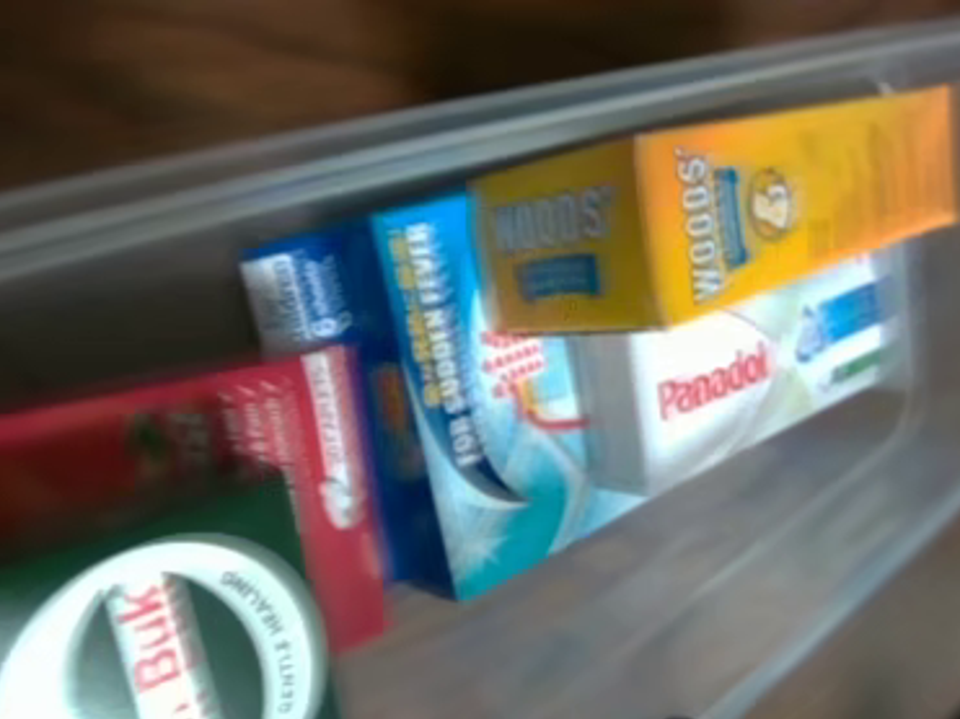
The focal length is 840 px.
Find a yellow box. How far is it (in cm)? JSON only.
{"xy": [658, 223], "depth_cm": 17.3}
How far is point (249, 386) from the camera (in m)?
0.17
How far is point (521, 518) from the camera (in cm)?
23.2
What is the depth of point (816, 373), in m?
0.27
